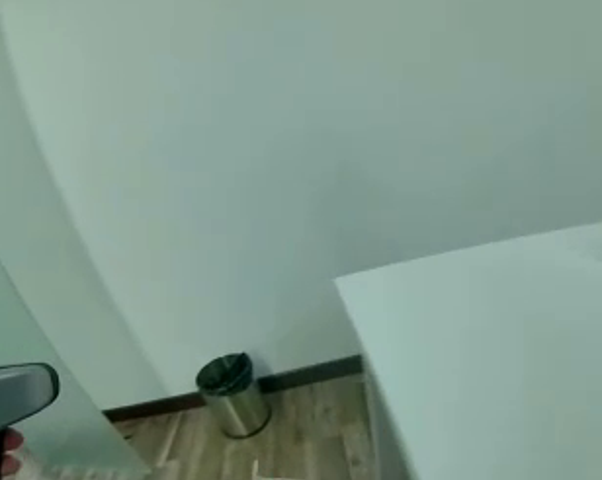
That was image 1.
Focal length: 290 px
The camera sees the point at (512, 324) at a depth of 10.1 in.
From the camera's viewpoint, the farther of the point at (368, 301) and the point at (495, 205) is the point at (495, 205).
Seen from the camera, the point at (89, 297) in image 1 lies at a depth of 44.5 in.
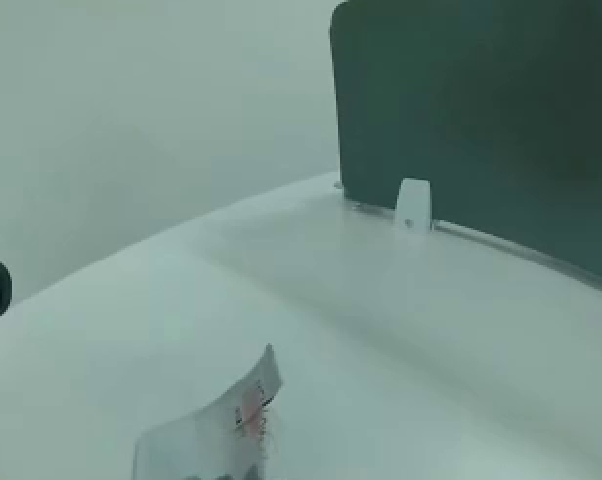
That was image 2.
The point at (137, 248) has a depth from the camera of 15.4 in.
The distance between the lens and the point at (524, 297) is 8.6 in.
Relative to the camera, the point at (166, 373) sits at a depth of 6.5 in.
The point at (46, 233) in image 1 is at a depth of 41.7 in.
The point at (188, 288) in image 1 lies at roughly 45.4 in from the camera.
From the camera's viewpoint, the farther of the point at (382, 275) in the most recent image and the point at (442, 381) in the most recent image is the point at (382, 275) in the most recent image.
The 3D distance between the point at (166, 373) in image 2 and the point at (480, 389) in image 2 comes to 7.7 in.
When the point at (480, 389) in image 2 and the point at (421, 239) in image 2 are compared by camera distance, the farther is the point at (421, 239) in image 2.
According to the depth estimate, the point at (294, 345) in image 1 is 48.6 in from the camera.
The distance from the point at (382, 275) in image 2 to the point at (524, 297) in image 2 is 4.9 in.
